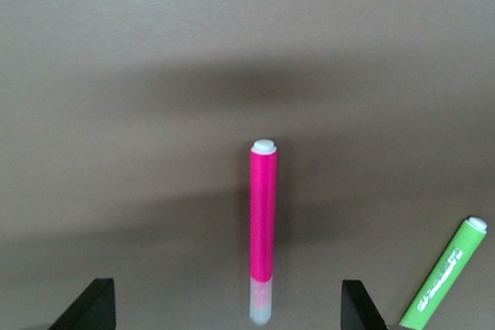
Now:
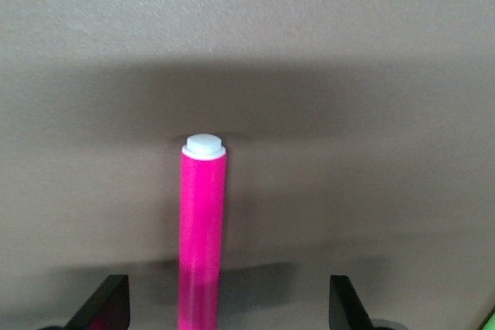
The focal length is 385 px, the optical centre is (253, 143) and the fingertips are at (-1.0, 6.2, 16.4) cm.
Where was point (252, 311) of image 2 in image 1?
[295, 246]
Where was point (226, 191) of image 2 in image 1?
[277, 174]
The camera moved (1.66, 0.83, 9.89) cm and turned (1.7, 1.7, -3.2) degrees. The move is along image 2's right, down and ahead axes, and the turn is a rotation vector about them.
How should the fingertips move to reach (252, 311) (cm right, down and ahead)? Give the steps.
Match in image 1: (295, 246)
Lens distortion: small
With the camera's turn undone = (295, 246) rotated by (-1.7, -1.7, 3.2) degrees = (278, 260)
Shift in y = 260 - 311 = -51 px
Pixels from centre = 260 - 143 = 117 px
Depth = (focal length * move down - pixels from centre * move ahead) / shift = (385 * 0.83 - 117 * 9.89) / (-51) = (319.55 - 1157.13) / (-51) = -837.58 / (-51) = 16.4 cm
Right of the camera = (x - centre x) * depth / focal length = (252 - 253) * 16.4 / 385 = 0.0 cm
Down from the camera = (y - centre y) * depth / focal length = (311 - 143) * 16.4 / 385 = 7.2 cm
Offset = (right, down, depth) - fingertips = (0.0, 7.2, 16.4) - (-1.0, 6.2, 16.4) = (1.0, 1.0, 0.0) cm
If I closed now, would that point be between the fingertips? maybe
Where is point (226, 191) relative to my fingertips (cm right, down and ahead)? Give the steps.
Match in image 1: (277, 174)
Lens distortion: small
With the camera's turn undone = (277, 174) rotated by (-1.7, -1.7, 3.2) degrees = (264, 186)
Shift in x = 264 - 226 = 38 px
Pixels from centre = 264 - 253 = 11 px
Depth = (focal length * move right - pixels from centre * move ahead) / shift = (385 * 1.66 - 11 * 9.89) / 38 = (639.1 - 108.79) / 38 = 530.31 / 38 = 14.0 cm
Right of the camera = (x - centre x) * depth / focal length = (226 - 253) * 14.0 / 385 = -1.0 cm
Down from the camera = (y - centre y) * depth / focal length = (191 - 143) * 14.0 / 385 = 1.7 cm
Offset = (right, down, depth) - fingertips = (-1.0, 1.7, 14.0) - (-1.0, 6.2, 16.4) = (0.0, -4.5, -2.4) cm
If I closed now, would that point be between the fingertips? no
